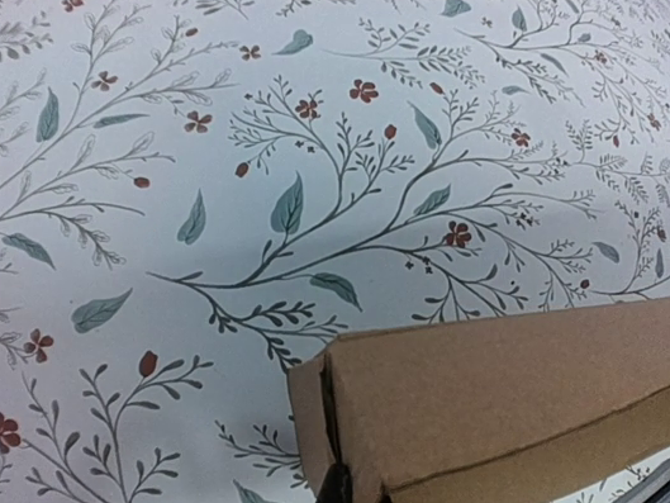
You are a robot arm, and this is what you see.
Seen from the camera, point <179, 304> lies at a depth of eighteen centimetres.
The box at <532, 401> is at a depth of nine centimetres.
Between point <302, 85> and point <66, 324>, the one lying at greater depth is point <302, 85>.
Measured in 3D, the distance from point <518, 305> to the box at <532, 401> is fourteen centimetres.
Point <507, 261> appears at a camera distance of twenty-two centimetres.
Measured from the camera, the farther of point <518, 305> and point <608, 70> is point <608, 70>.
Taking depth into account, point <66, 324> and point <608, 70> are forty-three centimetres apart.
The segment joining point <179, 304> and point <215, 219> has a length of four centimetres.
